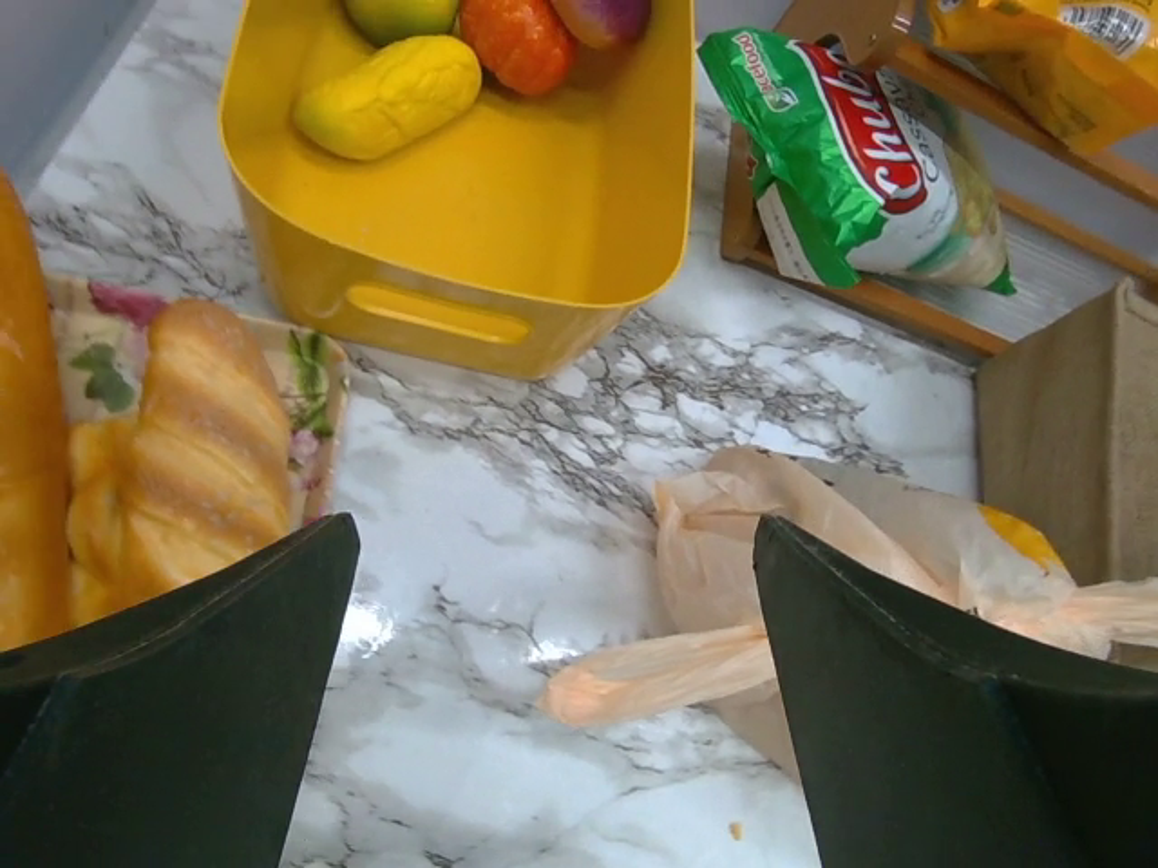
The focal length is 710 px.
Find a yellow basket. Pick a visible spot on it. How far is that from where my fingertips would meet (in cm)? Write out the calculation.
Where the fingertips would meet: at (553, 532), depth ~ 14.9 cm
Yellow basket: at (496, 245), depth ~ 43.3 cm
Forward = object depth - fingertip depth = 43.3 - 14.9 = 28.4 cm
Right of the fingertips ~ -4.7 cm
Down from the fingertips ~ -14.0 cm
Straight-line distance = sqrt(forward**2 + right**2 + down**2) = sqrt(28.4**2 + (-4.7)**2 + (-14.0)**2) = 32.0 cm
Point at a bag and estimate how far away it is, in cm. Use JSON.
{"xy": [963, 552], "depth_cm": 31.9}
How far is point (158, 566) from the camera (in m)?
0.260
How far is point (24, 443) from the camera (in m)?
0.269
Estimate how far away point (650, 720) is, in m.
0.375
